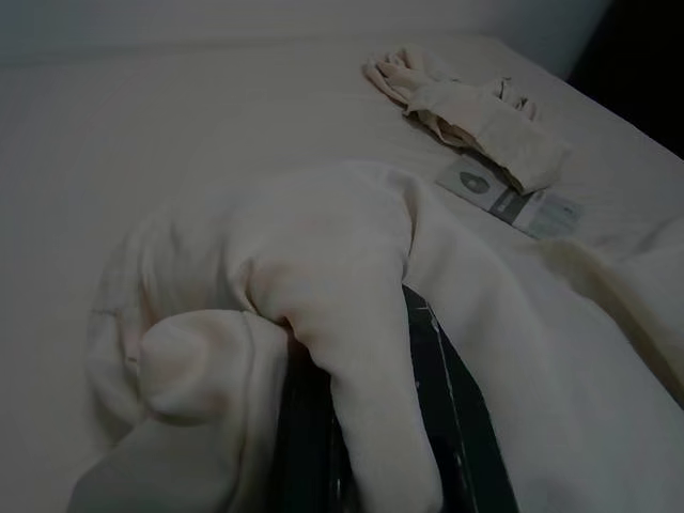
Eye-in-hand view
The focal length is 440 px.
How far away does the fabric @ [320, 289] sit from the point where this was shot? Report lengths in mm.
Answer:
80 mm
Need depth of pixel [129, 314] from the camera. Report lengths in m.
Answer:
0.188 m
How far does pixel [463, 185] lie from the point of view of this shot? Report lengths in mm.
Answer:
660 mm
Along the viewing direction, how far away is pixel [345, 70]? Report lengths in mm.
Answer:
859 mm
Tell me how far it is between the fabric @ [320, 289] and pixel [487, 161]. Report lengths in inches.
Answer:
27.8 in
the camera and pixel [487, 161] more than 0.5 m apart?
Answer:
yes
